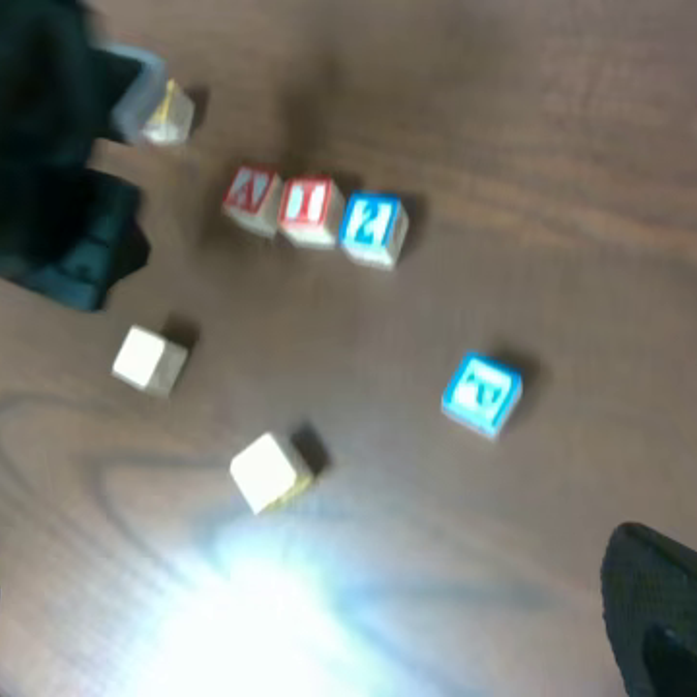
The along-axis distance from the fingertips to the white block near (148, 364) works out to 28.1 centimeters.
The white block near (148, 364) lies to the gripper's left.
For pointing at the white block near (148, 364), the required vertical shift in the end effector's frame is down.
